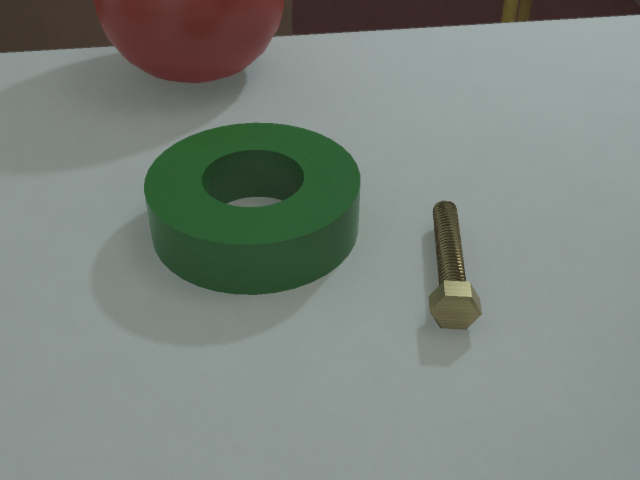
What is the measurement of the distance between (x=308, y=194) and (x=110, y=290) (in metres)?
0.065

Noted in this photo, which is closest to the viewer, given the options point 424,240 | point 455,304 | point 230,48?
point 455,304

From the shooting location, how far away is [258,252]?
0.213m

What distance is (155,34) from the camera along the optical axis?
0.287m

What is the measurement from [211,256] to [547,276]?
101 mm

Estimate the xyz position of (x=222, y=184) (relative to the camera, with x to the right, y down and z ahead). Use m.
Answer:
(-0.032, -0.018, 0.253)

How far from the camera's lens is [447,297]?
20.5cm

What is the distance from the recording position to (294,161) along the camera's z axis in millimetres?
245

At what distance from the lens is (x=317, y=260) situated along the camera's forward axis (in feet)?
0.735

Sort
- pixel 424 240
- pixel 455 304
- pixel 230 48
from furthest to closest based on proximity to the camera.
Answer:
pixel 230 48
pixel 424 240
pixel 455 304

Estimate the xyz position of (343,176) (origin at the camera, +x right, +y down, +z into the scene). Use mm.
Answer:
(7, -20, 238)

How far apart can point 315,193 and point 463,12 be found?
92.90 inches

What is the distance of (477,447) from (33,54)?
273 mm

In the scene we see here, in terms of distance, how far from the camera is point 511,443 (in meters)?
0.183

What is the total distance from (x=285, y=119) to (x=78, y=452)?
0.164 meters

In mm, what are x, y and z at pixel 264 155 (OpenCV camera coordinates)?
(-18, -28, 251)

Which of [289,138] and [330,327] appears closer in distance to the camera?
[330,327]

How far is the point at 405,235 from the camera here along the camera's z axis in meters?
0.246

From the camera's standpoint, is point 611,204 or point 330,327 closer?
point 330,327

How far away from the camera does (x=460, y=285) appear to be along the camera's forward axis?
0.684ft

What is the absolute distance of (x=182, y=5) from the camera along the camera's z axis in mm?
280

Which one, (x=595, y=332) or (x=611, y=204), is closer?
(x=595, y=332)
